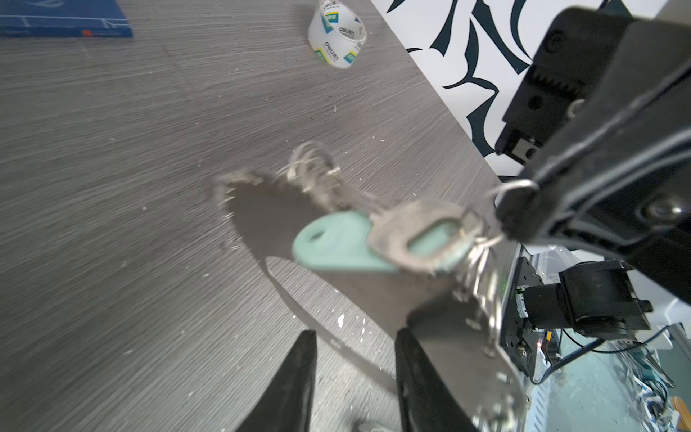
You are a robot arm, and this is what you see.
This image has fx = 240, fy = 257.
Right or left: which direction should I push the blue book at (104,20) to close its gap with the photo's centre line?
Right.
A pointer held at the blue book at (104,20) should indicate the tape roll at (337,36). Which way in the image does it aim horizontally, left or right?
Right.
